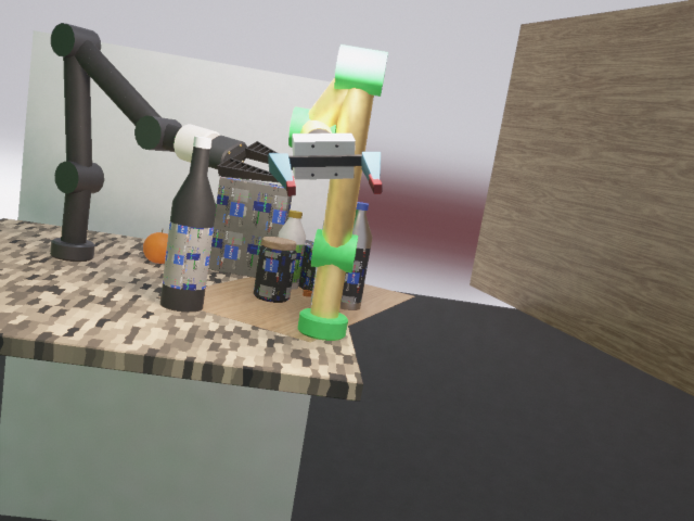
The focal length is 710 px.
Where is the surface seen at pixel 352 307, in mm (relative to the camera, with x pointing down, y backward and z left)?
(96, -1453, -12)

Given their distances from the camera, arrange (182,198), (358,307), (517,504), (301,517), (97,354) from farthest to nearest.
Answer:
1. (517,504)
2. (301,517)
3. (358,307)
4. (182,198)
5. (97,354)

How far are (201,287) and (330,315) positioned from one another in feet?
0.768

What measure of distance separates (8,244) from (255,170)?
24.91 inches

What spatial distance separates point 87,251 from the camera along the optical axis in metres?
1.488

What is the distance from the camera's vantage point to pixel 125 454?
2093 millimetres

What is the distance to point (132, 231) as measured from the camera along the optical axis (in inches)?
77.76

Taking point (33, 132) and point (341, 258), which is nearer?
point (341, 258)

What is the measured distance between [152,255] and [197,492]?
90.6 centimetres

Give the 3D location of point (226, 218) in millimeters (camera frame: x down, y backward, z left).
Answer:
(-93, -1588, 269)

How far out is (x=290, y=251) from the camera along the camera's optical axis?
140.3cm

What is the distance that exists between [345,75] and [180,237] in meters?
0.405

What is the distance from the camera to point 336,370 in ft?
3.515

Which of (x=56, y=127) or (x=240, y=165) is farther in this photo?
(x=56, y=127)

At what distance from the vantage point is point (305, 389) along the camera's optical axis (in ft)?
3.389

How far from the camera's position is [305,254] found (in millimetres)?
1569

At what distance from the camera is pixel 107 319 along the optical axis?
1133 mm
